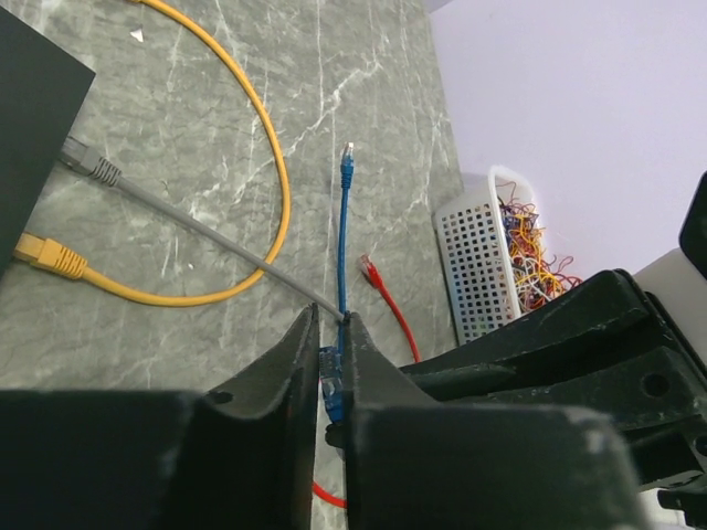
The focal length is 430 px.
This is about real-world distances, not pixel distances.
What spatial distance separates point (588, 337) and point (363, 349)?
9.9cm

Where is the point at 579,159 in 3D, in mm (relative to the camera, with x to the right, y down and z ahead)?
(371, -177, 701)

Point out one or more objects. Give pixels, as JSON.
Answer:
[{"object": "blue cable", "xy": [344, 221]}]

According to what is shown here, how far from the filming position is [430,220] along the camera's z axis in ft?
2.073

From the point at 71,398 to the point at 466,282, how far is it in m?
0.592

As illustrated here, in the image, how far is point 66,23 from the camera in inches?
9.86

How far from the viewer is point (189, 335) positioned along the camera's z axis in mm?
280

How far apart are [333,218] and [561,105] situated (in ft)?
1.661

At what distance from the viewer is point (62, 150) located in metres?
0.221

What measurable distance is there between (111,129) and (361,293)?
0.270m

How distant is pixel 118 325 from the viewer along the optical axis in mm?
244

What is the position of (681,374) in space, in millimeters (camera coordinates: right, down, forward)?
(101, 33, 131)

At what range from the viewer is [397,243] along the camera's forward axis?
1.756ft

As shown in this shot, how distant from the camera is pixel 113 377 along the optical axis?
9.34 inches

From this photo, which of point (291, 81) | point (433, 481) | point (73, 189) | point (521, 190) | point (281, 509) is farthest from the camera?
point (521, 190)

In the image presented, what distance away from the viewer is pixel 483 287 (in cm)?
57.4

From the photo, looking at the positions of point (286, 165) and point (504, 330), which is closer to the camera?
point (504, 330)

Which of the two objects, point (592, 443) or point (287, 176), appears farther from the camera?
point (287, 176)
